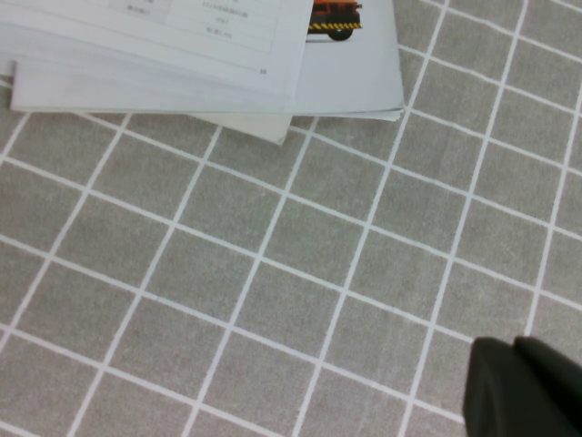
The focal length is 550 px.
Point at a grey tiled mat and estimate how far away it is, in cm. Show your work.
Location: (228, 274)
Edges: (161, 259), (240, 290)
Apparent span = √((240 - 161)² + (290 - 259)²) = 85 px
True span ≈ 4.4 cm
Depth = focal length · true span / apparent span = 550 · 4.4 / 85 = 28.5 cm
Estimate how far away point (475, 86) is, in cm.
34.3
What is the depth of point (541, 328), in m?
0.300
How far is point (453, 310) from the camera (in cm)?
29.7
